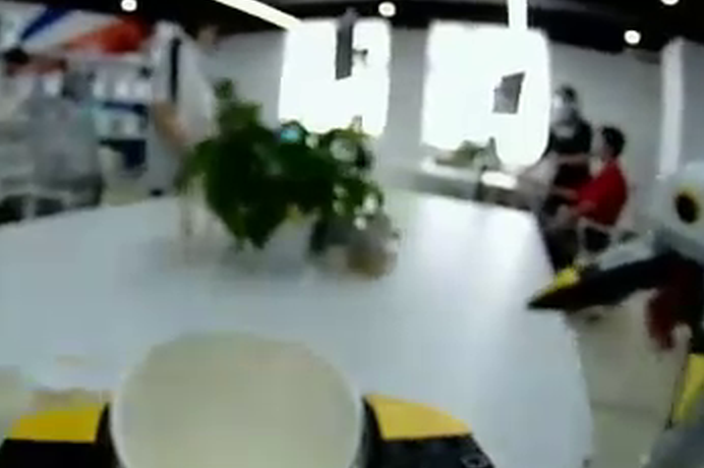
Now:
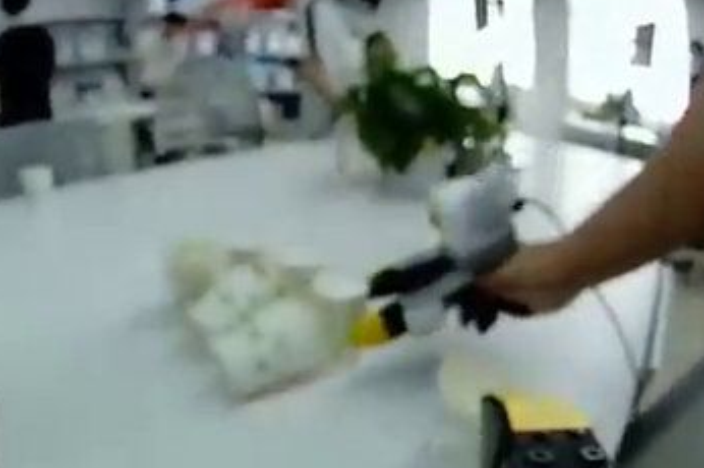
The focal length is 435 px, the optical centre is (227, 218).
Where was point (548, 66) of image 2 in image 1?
[401, 114]
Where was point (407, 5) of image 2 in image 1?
[260, 54]
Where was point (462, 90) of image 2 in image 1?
[335, 148]
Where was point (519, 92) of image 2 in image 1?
[370, 140]
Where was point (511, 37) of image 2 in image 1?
[371, 87]
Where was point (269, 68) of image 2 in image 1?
[115, 114]
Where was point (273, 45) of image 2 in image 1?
[121, 90]
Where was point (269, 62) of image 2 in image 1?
[116, 107]
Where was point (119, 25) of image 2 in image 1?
out of view
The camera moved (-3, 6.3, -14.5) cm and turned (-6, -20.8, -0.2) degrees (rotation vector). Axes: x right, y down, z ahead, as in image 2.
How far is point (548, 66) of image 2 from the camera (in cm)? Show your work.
Same point in image 1: (401, 114)
Lens distortion: too large to triangulate
Depth ≈ 411.4 cm
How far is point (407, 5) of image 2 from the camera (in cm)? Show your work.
Same point in image 1: (260, 54)
Lens distortion: too large to triangulate
Depth ≈ 575.2 cm
